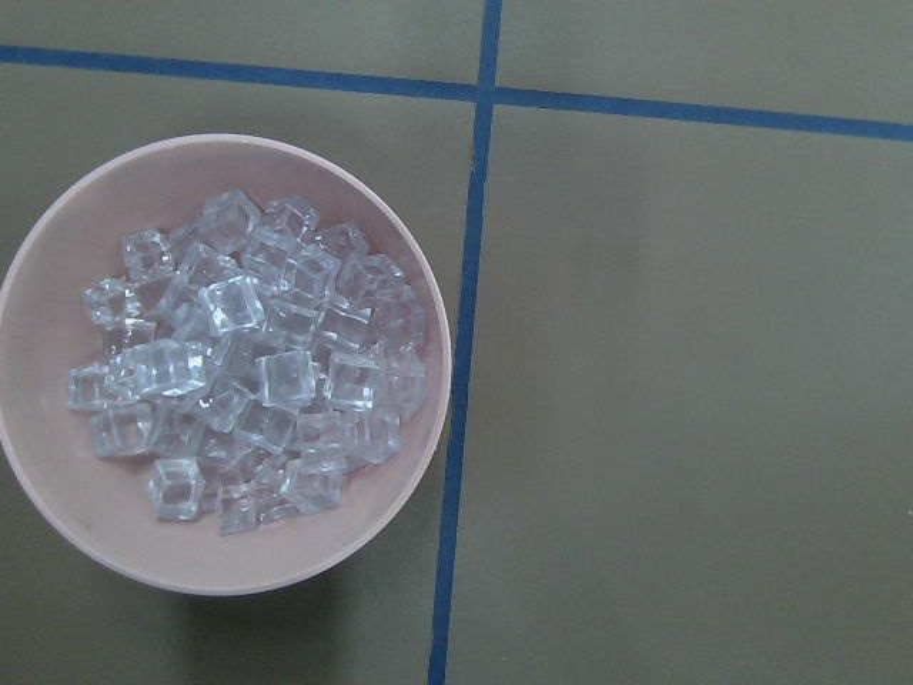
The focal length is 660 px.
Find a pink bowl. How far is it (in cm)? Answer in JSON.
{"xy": [93, 498], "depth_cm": 31.4}
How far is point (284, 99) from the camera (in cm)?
38.5
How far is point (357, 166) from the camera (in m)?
0.386
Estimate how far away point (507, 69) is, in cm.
38.7
